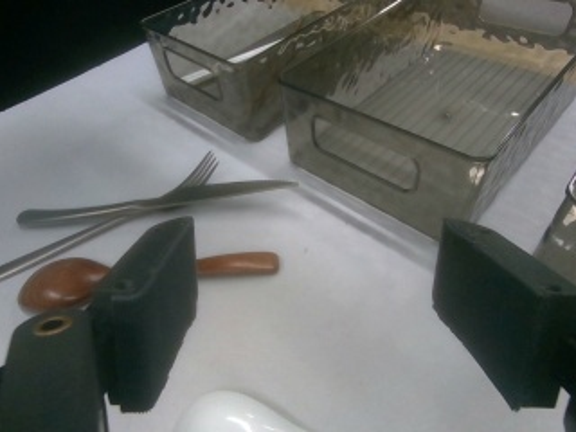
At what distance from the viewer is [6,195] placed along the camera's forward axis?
1.116 feet

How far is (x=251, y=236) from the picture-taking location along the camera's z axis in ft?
0.931

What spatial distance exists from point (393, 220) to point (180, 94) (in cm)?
25.3

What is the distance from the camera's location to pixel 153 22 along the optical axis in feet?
1.236

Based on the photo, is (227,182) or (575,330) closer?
(575,330)

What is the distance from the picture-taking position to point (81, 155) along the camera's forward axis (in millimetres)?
368

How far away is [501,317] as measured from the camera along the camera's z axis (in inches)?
3.02

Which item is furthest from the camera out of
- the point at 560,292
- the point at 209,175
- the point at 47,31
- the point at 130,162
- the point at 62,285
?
the point at 47,31

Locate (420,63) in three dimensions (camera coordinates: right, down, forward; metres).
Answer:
(0.138, -0.159, 0.410)

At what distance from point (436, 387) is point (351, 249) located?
9.8 centimetres

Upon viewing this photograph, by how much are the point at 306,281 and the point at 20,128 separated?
0.362 meters

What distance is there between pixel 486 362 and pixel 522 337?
1.4 cm

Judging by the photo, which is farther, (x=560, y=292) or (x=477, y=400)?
(x=477, y=400)

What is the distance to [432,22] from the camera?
16.03 inches

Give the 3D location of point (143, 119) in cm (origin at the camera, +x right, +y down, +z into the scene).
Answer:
(-14.9, -9.9, 39.8)

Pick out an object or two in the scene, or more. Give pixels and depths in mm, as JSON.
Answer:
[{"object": "fork", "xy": [92, 236], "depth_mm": 298}, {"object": "knife", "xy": [170, 198], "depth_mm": 299}, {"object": "white spoon", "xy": [236, 413], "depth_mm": 198}, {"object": "wooden spoon", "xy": [80, 278], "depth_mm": 257}]

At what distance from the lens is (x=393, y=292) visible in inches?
9.57

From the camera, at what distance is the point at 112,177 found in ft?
1.124
